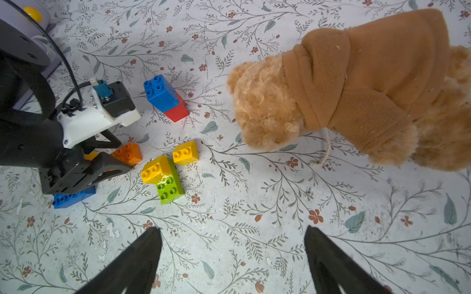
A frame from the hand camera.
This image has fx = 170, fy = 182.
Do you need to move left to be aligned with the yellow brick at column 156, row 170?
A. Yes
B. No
A
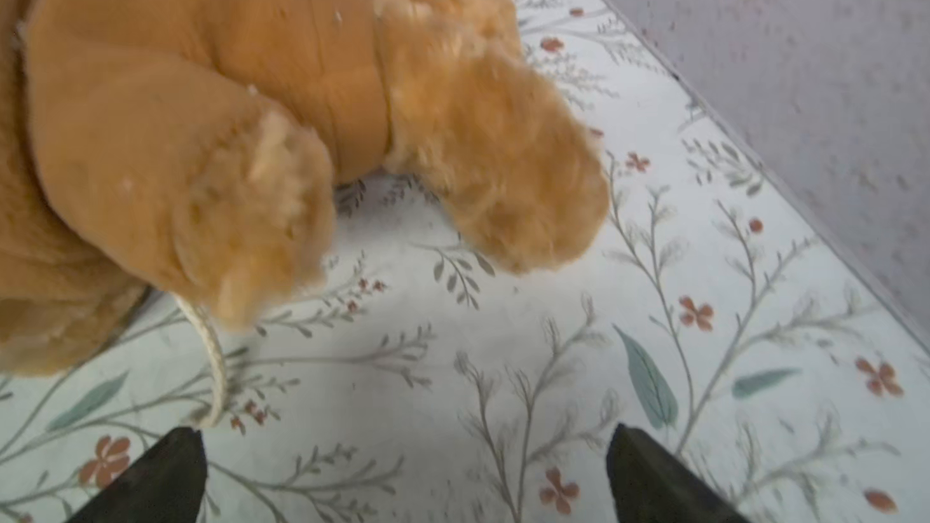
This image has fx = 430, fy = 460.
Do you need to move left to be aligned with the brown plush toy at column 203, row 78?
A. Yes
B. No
A
